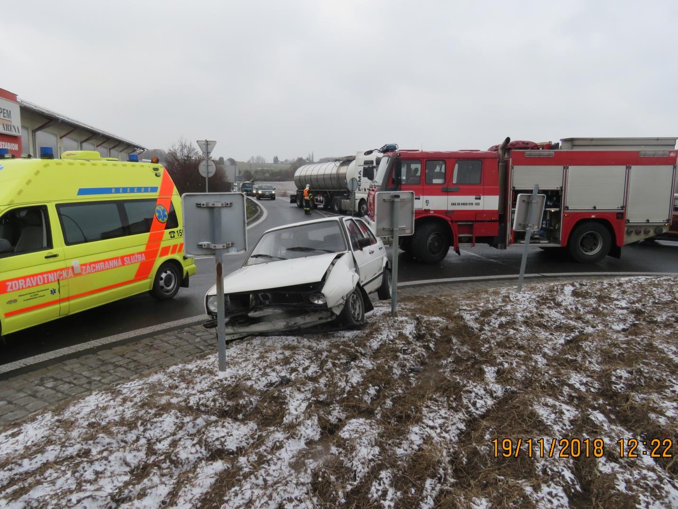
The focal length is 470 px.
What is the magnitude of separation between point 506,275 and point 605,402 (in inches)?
271

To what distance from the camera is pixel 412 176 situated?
1159cm

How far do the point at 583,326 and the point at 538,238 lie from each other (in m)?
6.95

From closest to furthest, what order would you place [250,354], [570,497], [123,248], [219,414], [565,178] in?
[570,497] → [219,414] → [250,354] → [123,248] → [565,178]

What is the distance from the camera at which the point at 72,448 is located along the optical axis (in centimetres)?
325

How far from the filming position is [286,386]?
4.15 metres

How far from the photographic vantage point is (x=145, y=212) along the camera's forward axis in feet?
25.5

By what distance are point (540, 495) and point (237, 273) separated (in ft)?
14.1

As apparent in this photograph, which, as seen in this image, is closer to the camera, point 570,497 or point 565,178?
point 570,497

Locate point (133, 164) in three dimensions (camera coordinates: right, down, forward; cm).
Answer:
(-343, -150, 784)

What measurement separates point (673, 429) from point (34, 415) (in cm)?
504

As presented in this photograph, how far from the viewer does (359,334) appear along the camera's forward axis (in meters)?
5.55

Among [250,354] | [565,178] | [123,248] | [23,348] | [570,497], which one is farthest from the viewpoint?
[565,178]

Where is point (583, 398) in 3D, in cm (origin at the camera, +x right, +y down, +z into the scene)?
(206, 121, 396)

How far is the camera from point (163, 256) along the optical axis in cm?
803

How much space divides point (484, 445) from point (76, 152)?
7.44 metres

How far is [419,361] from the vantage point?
485 centimetres

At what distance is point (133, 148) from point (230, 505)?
35.2 m

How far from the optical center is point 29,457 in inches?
124

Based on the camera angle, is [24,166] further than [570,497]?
Yes

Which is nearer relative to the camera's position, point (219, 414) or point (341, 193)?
point (219, 414)

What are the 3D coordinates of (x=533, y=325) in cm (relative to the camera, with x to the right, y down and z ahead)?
(239, 88, 576)

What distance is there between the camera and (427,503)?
280 cm
